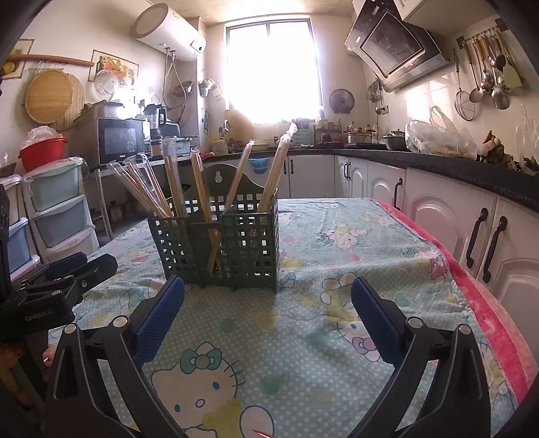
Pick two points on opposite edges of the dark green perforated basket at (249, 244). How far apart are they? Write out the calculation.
Real size ≈ 17.6 cm
Opposite edges: (210, 284), (217, 164)
Apparent size = √((217 − 210)² + (284 − 164)²) = 120 px
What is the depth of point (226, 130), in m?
1.91
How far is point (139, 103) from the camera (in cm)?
133.1
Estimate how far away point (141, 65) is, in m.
1.21
